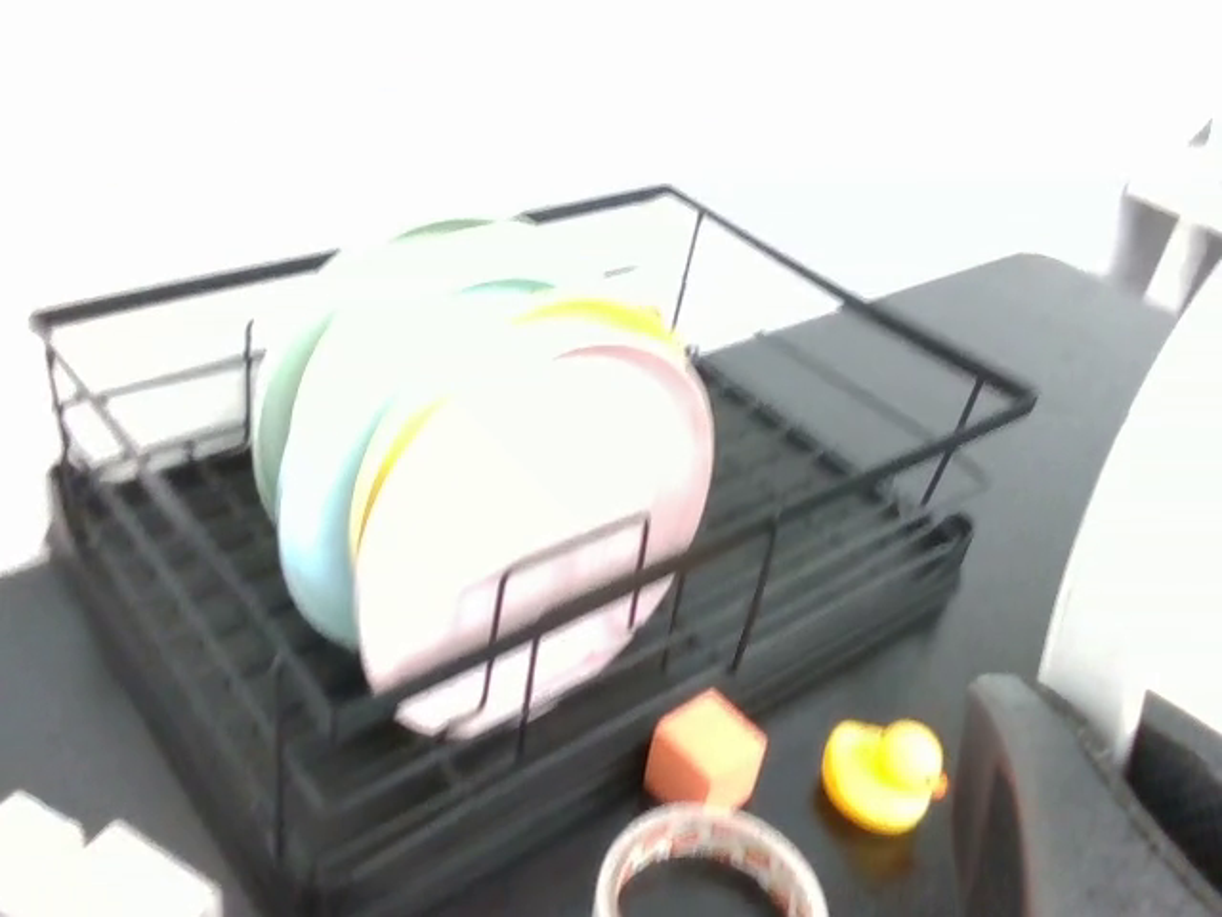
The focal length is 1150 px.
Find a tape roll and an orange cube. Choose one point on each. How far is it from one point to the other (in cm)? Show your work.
Tape roll: at (707, 868), depth ≈ 50.9 cm
Orange cube: at (703, 749), depth ≈ 52.1 cm
Offset across the image ≈ 4.9 cm
Depth offset = 52.1 − 50.9 = 1.2 cm
Total distance = √(offset across the image² + depth offset²) = √(4.9² + 1.2²) = 5.0 cm
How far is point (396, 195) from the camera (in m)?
0.67
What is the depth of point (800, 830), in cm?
53.3
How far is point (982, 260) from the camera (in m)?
1.13
